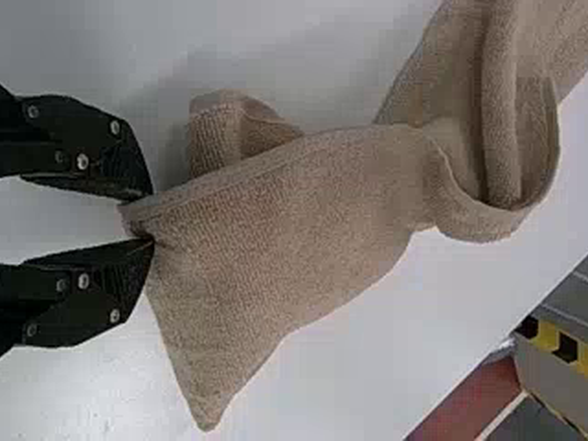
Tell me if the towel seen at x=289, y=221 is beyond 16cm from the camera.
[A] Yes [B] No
[A] Yes
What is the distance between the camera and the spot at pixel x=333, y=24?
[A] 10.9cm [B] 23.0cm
[B] 23.0cm
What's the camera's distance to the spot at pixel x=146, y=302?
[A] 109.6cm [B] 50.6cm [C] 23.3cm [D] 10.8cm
[C] 23.3cm
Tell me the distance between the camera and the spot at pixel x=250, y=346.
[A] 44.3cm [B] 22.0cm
[B] 22.0cm
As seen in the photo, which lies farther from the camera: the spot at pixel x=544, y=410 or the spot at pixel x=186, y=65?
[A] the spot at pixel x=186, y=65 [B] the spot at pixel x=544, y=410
[B] the spot at pixel x=544, y=410
